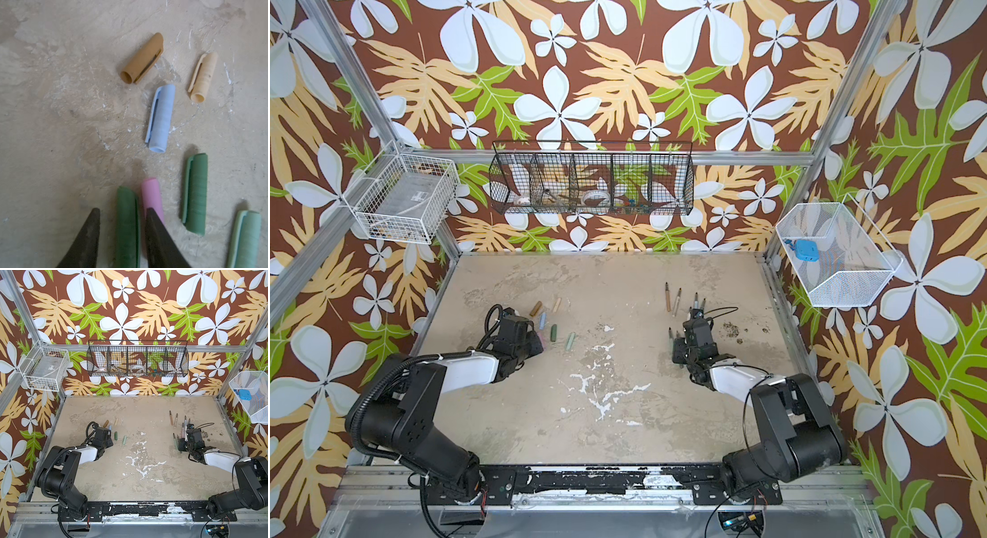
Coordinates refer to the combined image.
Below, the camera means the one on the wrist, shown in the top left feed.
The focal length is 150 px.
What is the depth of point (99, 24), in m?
0.138
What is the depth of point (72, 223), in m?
0.099
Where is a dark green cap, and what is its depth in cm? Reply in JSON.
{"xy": [127, 231], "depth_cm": 9.7}
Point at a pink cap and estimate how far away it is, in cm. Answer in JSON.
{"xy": [152, 194], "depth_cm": 10.6}
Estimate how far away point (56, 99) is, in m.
0.113
